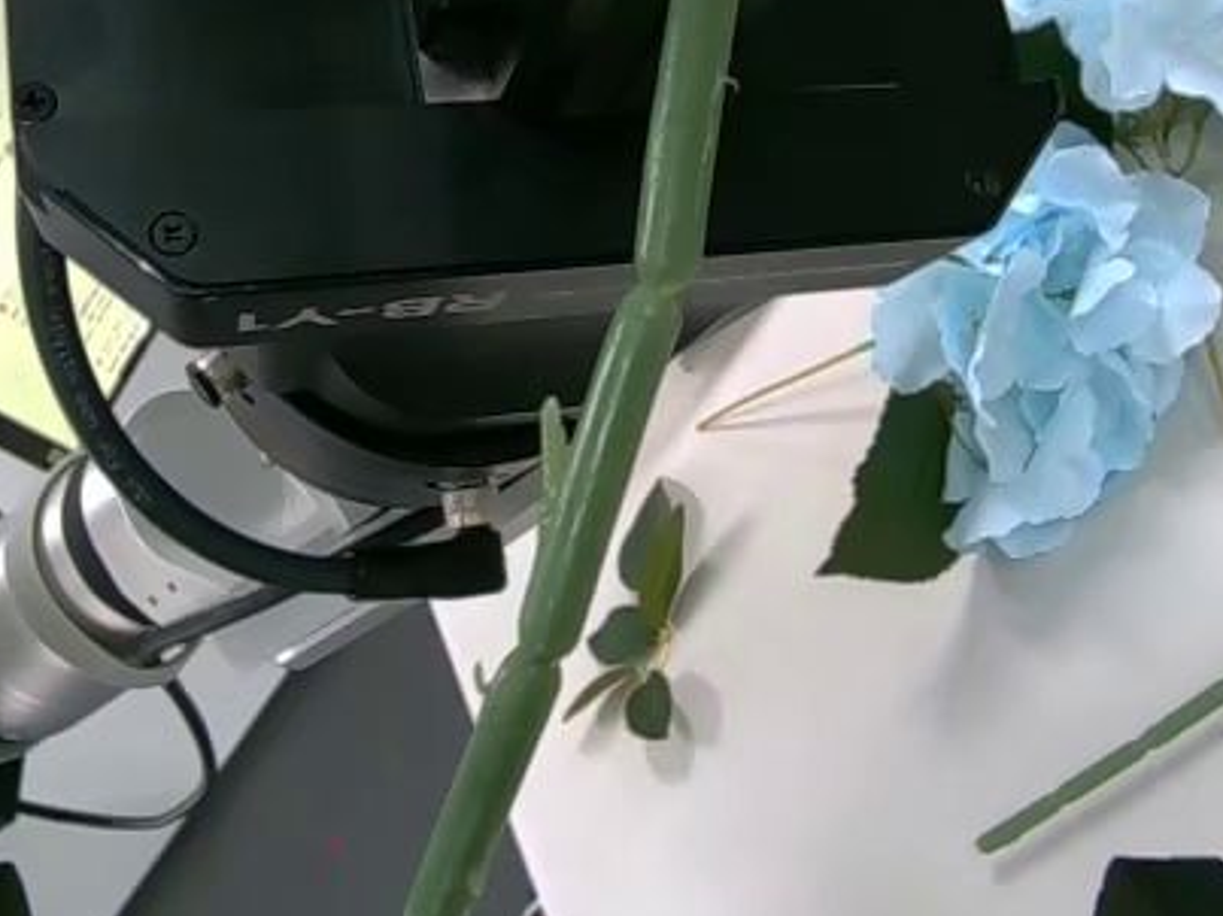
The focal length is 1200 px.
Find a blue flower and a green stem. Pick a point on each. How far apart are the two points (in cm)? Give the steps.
Blue flower: pixel (1063, 347), depth ≈ 39.7 cm
Green stem: pixel (1097, 777), depth ≈ 36.6 cm
Gap in the image plane ≈ 13.3 cm
Depth gap = 39.7 − 36.6 = 3.1 cm
Straight-line distance = √(gap in the image plane² + depth gap²) = √(13.3² + 3.1²) = 13.7 cm
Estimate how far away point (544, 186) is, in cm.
12.6
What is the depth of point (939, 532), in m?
0.433
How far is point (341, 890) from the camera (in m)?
2.170
